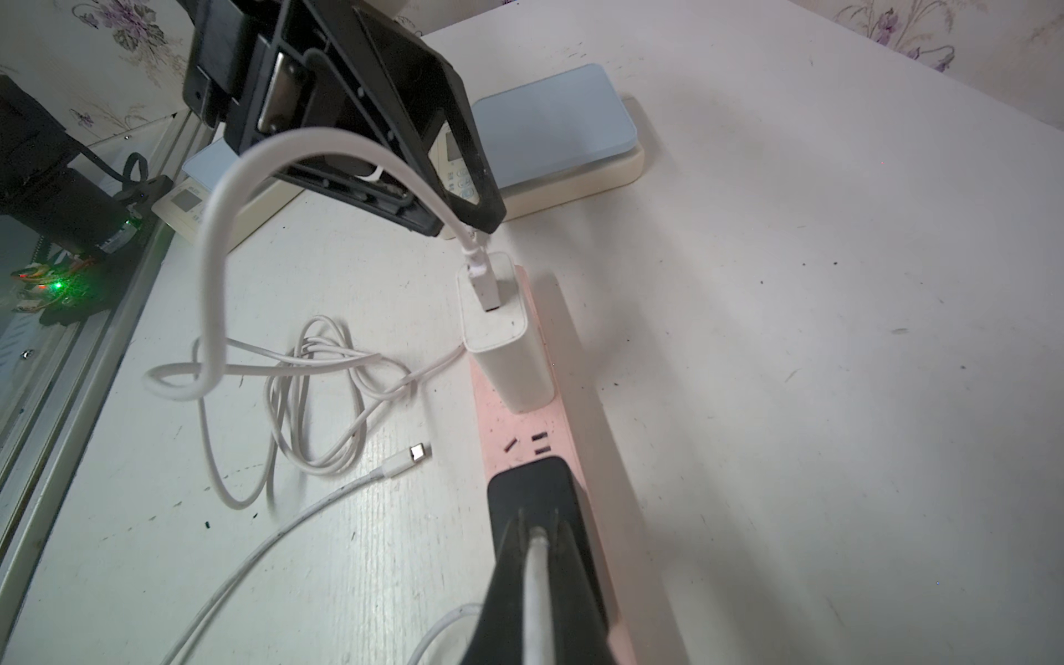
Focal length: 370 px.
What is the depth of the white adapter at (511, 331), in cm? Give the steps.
Actual size ≈ 2.7 cm
Opposite edges: (467, 349), (536, 322)
Size in the image = sqrt((536 - 467)^2 + (349 - 322)^2) = 74 px
Distance = focal length * actual size / size in the image = 370 * 2.7 / 74 = 13.5 cm
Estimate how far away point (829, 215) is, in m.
0.239
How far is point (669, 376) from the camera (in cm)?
20.7
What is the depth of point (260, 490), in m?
0.221
